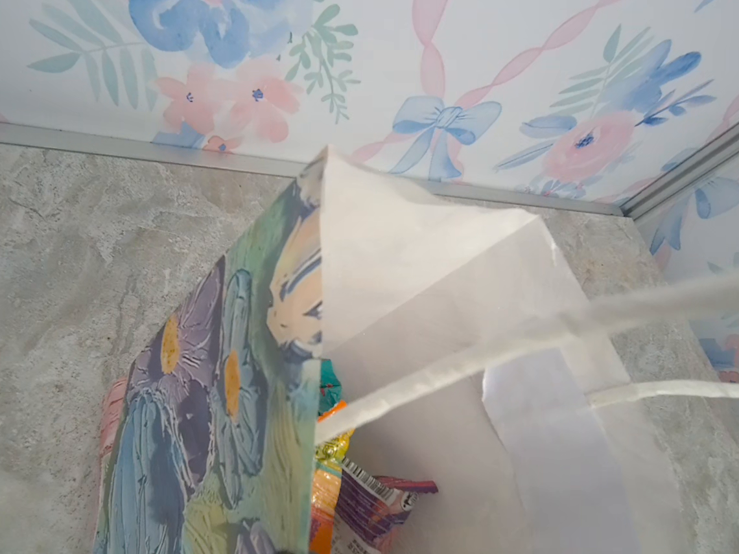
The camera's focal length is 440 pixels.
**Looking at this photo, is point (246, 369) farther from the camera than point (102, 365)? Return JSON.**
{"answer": false}

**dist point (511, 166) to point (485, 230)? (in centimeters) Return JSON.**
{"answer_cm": 54.7}

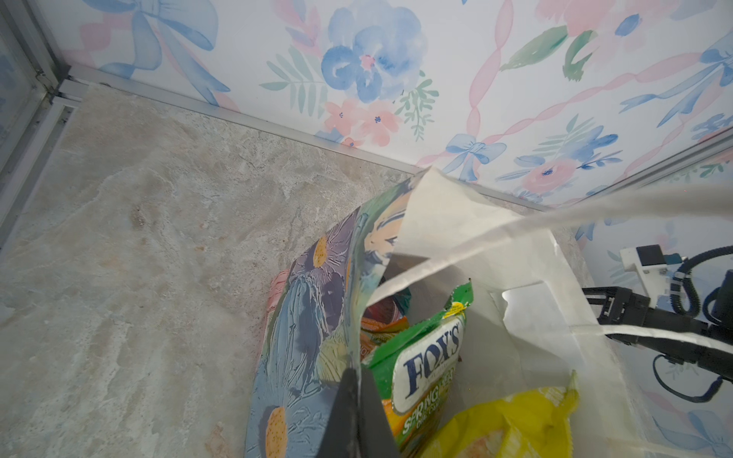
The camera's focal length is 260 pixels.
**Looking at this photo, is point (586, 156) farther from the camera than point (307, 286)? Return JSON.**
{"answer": true}

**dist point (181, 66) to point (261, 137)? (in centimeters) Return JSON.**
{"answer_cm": 13.0}

